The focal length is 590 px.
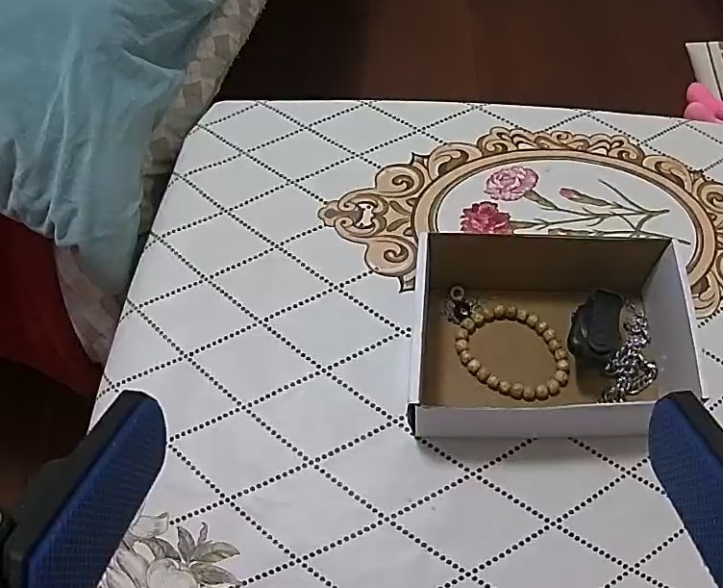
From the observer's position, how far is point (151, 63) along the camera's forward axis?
0.51 meters

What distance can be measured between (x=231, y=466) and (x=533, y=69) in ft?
3.75

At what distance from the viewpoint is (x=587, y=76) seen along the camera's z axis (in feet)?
3.94

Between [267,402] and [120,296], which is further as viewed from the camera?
[120,296]

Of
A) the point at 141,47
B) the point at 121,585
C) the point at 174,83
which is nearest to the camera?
the point at 121,585

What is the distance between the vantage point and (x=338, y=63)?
1.27 meters

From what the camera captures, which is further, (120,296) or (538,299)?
(120,296)

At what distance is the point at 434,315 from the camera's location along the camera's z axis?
17.07 inches

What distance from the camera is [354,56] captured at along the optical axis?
128.5 cm

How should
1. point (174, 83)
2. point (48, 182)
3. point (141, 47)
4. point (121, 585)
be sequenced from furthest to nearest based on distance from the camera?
point (174, 83) → point (141, 47) → point (48, 182) → point (121, 585)

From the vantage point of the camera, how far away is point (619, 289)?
419 millimetres

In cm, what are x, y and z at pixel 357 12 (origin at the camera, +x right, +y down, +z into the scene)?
(-1.8, -70.9, 137.4)

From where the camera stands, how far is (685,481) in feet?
0.29

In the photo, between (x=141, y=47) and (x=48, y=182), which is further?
(x=141, y=47)

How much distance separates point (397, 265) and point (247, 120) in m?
0.22

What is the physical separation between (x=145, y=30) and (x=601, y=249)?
44.8 centimetres

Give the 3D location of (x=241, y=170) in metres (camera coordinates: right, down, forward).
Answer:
(-0.111, -0.111, 0.525)

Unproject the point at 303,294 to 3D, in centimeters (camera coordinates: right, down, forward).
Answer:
(-4.5, 0.0, 45.6)

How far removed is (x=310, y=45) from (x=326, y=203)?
971 millimetres

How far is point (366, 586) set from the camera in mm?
345

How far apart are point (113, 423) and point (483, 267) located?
13.52 inches

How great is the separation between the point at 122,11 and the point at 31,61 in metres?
0.10

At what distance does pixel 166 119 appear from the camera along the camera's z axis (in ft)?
1.90
